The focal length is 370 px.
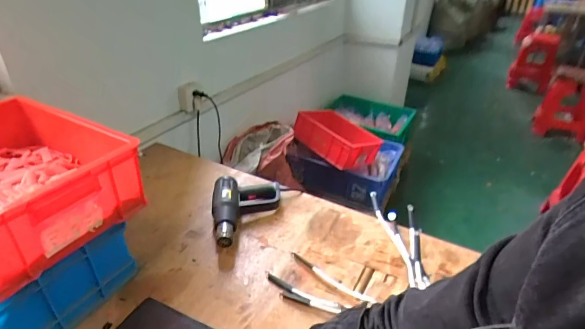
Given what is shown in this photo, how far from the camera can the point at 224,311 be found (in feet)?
2.355

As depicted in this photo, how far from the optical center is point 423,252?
880 mm

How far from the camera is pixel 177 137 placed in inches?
50.53

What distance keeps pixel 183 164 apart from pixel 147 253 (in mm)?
320

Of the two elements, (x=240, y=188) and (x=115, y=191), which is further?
(x=240, y=188)

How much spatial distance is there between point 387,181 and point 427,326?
1.817 meters

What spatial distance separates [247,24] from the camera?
1570 mm

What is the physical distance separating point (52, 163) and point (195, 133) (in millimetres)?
670

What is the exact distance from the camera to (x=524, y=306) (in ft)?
0.673

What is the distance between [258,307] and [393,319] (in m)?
0.459

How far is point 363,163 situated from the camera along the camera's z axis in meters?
2.127

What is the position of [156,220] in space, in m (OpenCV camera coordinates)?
(-0.350, 0.143, 0.945)

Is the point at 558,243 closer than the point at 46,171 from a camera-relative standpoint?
Yes

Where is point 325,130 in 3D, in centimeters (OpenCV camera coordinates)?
(17.9, -18.1, 198.0)

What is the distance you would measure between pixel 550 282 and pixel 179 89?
1.269 m

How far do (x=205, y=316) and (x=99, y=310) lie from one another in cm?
20.7

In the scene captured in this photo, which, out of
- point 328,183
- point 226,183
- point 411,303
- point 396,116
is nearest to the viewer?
point 411,303

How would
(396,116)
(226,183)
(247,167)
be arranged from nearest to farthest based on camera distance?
(226,183)
(247,167)
(396,116)

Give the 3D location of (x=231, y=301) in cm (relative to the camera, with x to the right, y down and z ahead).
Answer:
(-12.2, 27.5, 73.6)

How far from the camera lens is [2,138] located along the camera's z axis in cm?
79.2

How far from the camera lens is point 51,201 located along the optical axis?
0.541 m

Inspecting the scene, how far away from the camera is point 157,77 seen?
121.6 centimetres

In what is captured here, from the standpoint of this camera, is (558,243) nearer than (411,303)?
Yes
